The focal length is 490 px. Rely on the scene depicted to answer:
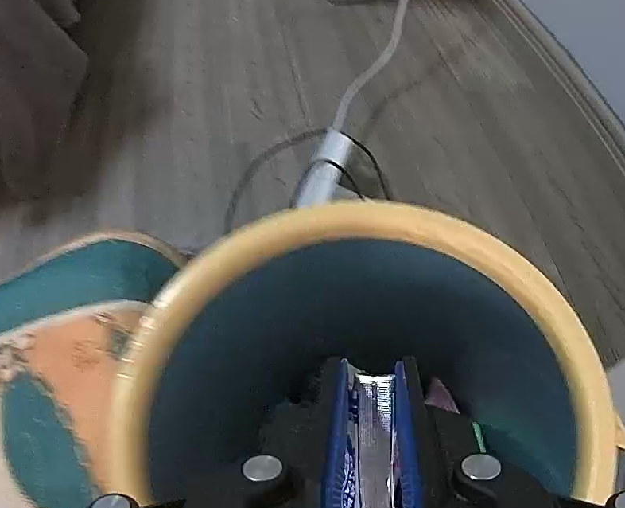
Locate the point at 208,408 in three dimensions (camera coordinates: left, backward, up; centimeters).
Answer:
(7.1, -31.2, -10.3)

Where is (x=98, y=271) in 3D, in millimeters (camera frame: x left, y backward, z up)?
(148, -316, -11)

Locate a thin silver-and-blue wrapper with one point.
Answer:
(374, 470)

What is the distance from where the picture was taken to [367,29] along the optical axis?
79.2 centimetres

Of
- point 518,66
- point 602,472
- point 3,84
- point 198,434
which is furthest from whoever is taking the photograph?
point 518,66

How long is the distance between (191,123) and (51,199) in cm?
25.5

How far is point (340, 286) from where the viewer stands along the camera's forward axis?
313 millimetres

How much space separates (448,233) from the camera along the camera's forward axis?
266 millimetres

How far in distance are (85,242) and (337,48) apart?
59.0cm

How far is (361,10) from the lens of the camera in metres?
0.827

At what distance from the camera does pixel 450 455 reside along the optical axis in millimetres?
82

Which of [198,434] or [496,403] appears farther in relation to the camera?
[496,403]

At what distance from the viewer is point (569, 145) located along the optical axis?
0.616 meters

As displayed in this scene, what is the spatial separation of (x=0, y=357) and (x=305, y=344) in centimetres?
23.0

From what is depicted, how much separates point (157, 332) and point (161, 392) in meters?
0.034

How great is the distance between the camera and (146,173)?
0.684m

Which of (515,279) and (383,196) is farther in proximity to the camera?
(383,196)

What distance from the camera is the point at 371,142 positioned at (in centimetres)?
65.4
